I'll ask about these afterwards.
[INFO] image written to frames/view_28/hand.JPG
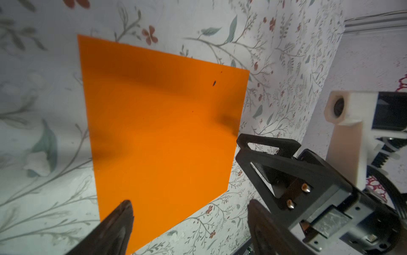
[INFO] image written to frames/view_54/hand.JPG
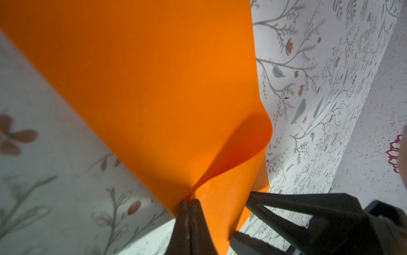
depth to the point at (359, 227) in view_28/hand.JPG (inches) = 5.2
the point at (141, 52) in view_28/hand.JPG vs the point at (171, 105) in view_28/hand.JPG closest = point at (141, 52) in view_28/hand.JPG
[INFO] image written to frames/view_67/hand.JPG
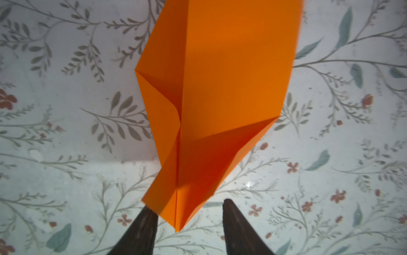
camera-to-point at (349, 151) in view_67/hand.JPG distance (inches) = 5.5
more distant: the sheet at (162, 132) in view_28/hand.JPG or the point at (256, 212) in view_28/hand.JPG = sheet at (162, 132) in view_28/hand.JPG
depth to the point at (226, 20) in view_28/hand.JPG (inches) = 6.0
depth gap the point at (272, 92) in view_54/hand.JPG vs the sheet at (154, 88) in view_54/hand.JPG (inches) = 2.2
